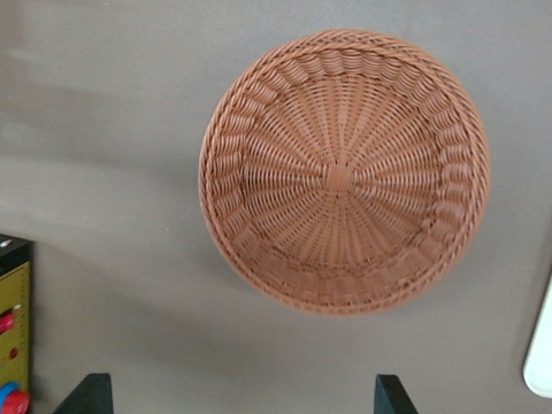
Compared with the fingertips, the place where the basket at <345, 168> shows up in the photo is higher.
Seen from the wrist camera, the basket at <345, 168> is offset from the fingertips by 8.4 cm right.
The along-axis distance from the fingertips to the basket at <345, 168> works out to 33.5 cm.
